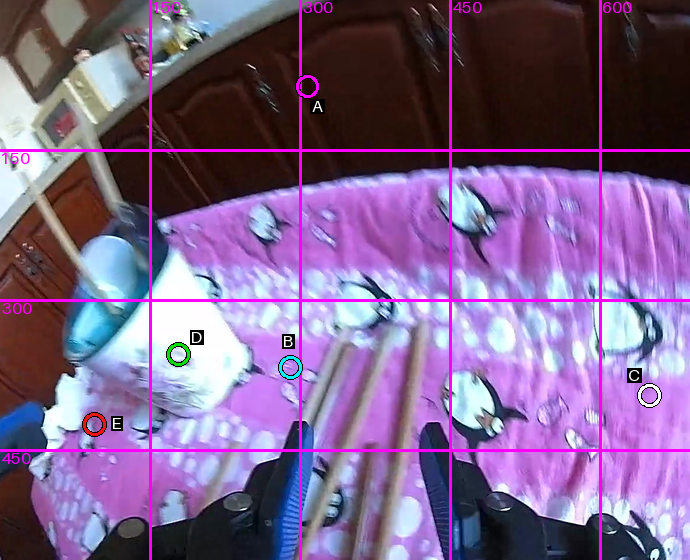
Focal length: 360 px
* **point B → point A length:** 74.5 centimetres
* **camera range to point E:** 31.3 centimetres
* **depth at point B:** 26.6 centimetres
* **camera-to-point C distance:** 14.8 centimetres
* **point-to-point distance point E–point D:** 21.4 centimetres
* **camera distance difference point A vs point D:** 55.1 centimetres
